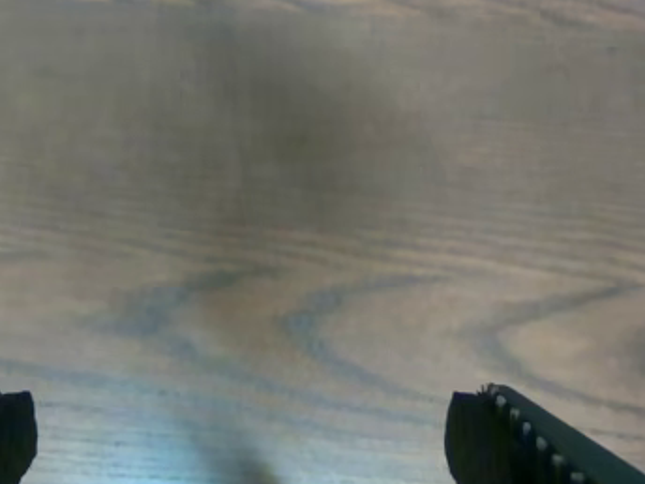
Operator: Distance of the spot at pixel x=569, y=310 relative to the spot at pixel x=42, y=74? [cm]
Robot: 36.7 centimeters.
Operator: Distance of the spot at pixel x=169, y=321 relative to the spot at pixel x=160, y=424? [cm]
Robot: 5.8 centimeters.
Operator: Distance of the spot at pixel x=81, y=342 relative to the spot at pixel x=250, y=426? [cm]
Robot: 10.9 centimeters.
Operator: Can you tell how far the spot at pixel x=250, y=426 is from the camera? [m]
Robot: 0.349 meters.
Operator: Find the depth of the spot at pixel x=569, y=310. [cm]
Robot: 39.1 centimeters.
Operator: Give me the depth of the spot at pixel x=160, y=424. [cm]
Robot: 34.2 centimeters.
